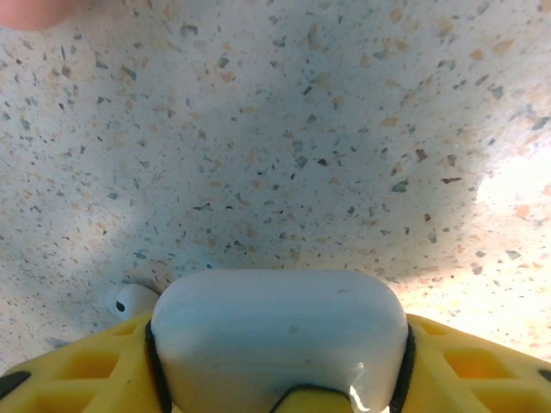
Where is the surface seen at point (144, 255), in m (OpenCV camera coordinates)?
(-0.051, 0.018, 0.129)

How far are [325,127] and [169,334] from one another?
0.060 metres

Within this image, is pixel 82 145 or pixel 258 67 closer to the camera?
pixel 258 67

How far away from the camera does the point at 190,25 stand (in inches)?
3.12

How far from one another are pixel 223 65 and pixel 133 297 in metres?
0.093

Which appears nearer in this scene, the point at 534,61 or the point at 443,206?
the point at 534,61

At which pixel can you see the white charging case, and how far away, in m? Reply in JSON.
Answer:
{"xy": [275, 335], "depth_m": 0.068}

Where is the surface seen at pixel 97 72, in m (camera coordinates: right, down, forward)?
(-0.049, -0.038, 0.092)

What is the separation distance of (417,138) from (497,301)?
58 millimetres

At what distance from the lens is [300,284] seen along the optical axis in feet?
0.247

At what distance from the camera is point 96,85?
0.310 feet

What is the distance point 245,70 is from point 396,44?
35 millimetres

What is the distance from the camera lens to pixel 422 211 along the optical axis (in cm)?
8.9

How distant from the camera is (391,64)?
0.239 feet

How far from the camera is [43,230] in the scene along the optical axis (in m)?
0.137

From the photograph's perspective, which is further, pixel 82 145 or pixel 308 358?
pixel 82 145

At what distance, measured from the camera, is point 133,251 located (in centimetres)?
12.9

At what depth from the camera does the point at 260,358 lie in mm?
69
